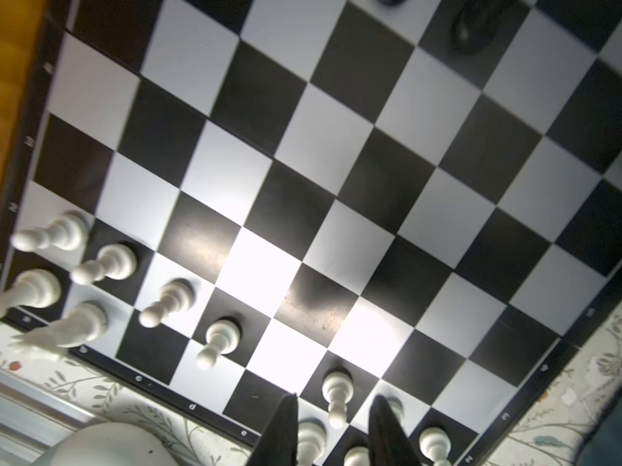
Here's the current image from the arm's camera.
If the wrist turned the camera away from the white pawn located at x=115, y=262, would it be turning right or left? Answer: right
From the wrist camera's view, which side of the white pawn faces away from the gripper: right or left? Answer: left
